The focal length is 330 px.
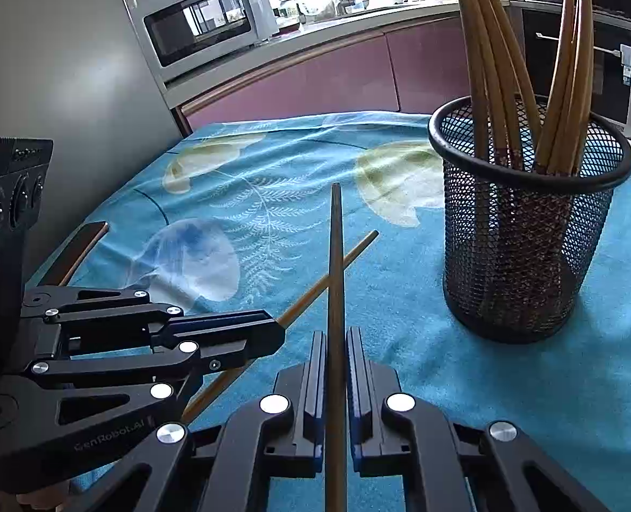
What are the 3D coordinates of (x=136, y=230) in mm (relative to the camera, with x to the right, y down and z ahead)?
(-210, -30, 348)

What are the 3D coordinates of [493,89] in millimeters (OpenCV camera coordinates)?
(85, -81, 129)

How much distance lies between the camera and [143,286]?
26.3cm

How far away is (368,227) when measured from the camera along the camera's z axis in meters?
0.239

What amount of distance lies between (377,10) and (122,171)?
1585 mm

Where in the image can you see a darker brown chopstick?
(336, 274)

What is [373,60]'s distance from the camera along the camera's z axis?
0.940 metres

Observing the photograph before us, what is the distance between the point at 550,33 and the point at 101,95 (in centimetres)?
232.9

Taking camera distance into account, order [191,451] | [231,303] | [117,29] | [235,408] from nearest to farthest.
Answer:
[191,451] < [235,408] < [231,303] < [117,29]

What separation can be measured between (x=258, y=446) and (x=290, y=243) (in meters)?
0.193

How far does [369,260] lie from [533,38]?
231.5 centimetres

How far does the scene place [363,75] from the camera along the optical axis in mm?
940

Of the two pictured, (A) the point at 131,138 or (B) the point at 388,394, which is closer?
(B) the point at 388,394

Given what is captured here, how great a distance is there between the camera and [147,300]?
0.160 meters

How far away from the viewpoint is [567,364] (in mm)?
123

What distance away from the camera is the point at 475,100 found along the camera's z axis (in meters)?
0.134

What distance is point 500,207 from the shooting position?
10.3cm

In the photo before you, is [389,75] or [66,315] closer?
[66,315]
